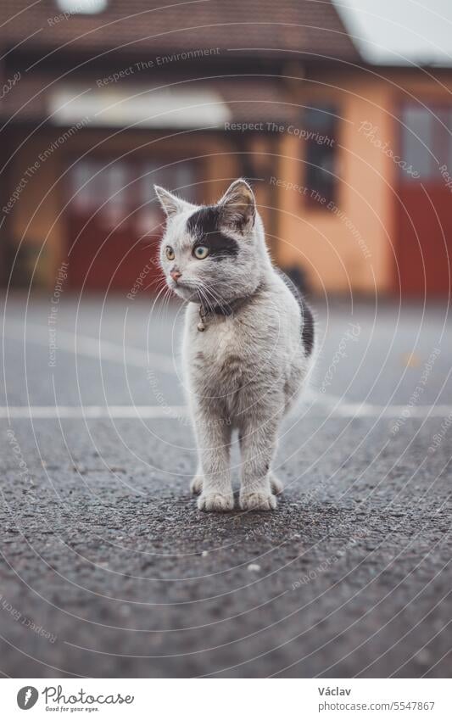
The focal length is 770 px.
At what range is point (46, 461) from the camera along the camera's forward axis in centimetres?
334

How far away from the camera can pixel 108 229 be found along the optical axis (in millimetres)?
16828

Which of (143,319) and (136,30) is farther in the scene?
(136,30)

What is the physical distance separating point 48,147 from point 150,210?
2.58 m

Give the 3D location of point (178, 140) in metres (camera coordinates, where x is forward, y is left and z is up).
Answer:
(16.66, 1.03, 4.77)

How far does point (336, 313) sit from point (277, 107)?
4258 millimetres

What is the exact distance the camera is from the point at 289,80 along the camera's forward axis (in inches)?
587

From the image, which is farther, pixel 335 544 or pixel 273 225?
pixel 273 225

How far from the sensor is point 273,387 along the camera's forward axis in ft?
8.52

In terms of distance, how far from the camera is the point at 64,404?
16.0 ft

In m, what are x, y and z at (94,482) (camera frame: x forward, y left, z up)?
(3.03, 0.52, -0.48)

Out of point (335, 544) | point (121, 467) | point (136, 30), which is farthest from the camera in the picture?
point (136, 30)

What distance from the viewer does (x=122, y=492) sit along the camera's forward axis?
9.40 ft

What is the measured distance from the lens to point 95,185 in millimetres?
16844

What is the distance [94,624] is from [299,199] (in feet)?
49.0

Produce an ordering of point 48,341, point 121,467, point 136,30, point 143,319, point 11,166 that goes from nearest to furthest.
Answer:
point 121,467 < point 48,341 < point 143,319 < point 136,30 < point 11,166

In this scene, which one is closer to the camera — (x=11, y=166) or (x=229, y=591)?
(x=229, y=591)

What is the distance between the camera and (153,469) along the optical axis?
3.27m

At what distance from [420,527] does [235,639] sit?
1.00 metres

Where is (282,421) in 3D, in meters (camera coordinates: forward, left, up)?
(2.90, -0.21, -0.23)

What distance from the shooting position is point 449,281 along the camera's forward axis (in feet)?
50.4

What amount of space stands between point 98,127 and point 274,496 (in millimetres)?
13557

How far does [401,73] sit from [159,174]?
5.52 m
